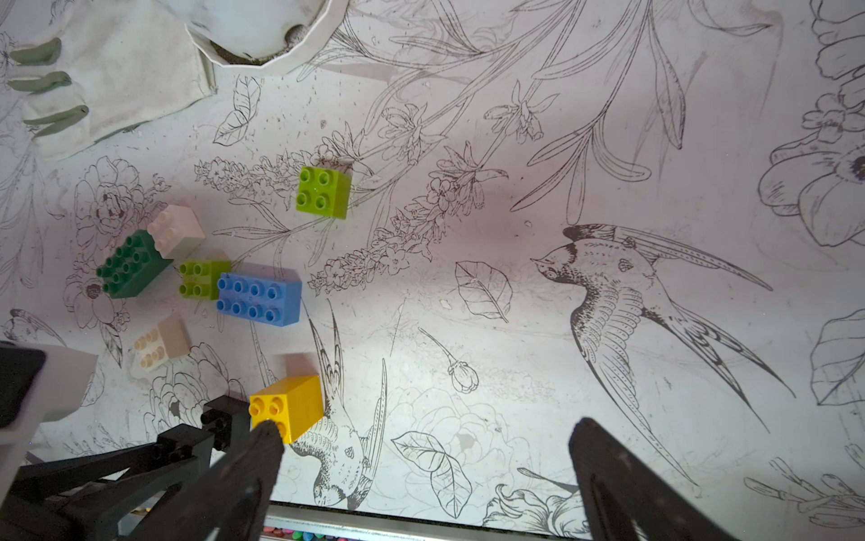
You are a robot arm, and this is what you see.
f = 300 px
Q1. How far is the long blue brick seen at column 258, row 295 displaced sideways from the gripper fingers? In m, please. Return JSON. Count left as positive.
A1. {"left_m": 0.130}

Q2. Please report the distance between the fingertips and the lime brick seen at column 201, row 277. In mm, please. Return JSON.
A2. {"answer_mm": 248}

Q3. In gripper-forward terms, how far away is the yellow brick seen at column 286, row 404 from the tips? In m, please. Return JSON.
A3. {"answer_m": 0.084}

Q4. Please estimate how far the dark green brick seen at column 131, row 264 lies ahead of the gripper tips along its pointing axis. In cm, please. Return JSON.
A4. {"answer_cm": 17.9}

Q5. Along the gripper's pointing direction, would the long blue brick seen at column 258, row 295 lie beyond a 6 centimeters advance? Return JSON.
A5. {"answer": true}

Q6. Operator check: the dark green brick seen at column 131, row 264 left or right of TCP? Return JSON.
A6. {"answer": "left"}

